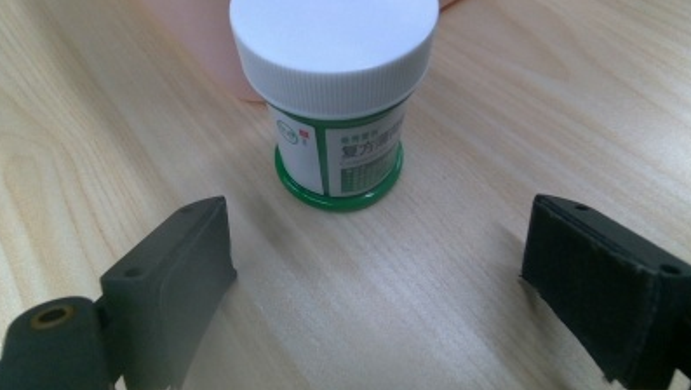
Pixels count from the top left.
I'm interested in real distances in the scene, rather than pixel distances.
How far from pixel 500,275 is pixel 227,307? Around 7.4 centimetres.
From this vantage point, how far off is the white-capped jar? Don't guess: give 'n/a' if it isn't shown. Around 6.7 centimetres.
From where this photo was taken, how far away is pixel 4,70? Around 13.9 centimetres.
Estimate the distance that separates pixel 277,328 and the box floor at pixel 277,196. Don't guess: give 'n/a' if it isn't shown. n/a
